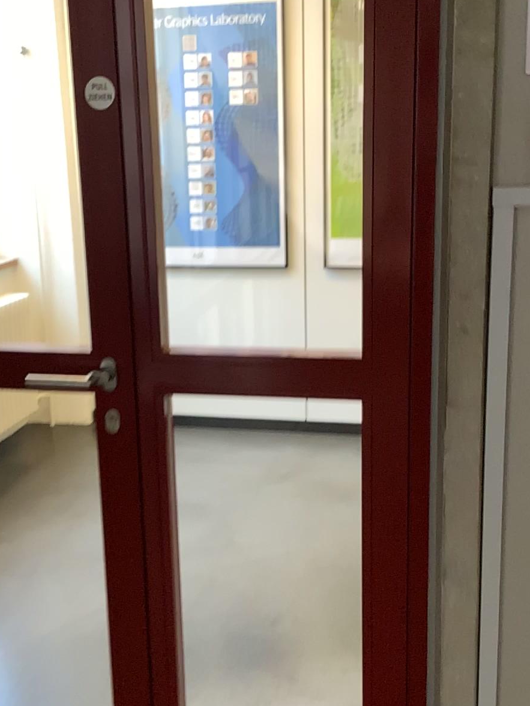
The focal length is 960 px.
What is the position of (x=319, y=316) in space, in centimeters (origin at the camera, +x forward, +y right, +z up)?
(462, 26, 17)

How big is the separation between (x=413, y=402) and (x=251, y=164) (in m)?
2.86

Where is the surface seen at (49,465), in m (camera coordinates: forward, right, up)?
(4.40, -0.99, -0.51)

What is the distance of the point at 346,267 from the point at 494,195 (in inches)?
114

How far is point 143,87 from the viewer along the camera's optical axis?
6.01 feet

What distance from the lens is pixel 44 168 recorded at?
15.4 feet

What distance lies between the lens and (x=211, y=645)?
2.89 m

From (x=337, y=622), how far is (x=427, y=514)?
1.26 metres

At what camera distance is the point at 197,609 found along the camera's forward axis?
3079 mm

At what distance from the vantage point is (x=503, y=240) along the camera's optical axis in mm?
1697

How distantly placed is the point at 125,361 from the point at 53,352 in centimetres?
20

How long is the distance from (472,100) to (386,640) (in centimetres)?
108

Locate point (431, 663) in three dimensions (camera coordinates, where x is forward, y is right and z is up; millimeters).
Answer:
(1942, 333, -621)

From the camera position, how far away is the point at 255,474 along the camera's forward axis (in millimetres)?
4286

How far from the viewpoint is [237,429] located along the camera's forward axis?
4881mm

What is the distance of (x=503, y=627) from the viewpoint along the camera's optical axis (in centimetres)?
187

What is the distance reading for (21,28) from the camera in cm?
459
